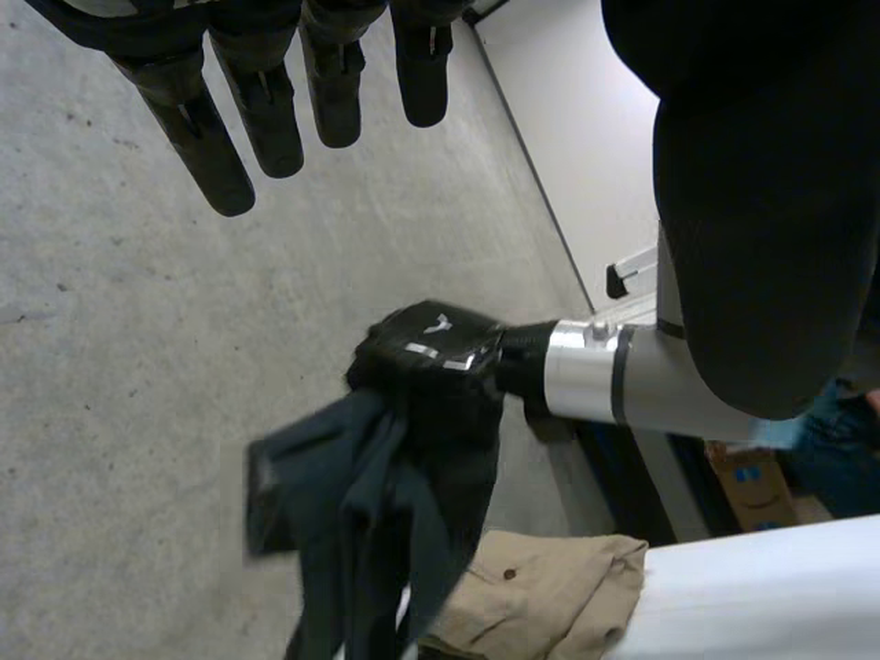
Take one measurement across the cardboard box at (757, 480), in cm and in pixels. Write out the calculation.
Real size ≈ 17.0 cm
Endpoints: (726, 495), (780, 471)
Apparent size = √((780 − 726)² + (495 − 471)²) = 59 px
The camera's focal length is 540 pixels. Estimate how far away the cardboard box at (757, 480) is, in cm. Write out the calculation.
Depth = focal length × real size / apparent size = 540 × 17.0 / 59 = 155.6 cm
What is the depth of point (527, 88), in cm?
254.1
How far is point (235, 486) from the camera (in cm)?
75.8
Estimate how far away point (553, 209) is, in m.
2.582
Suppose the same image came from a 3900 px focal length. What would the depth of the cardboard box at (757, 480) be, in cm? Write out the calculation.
Depth = focal length × real size / apparent size = 3900 × 17.0 / 59 = 1123.7 cm
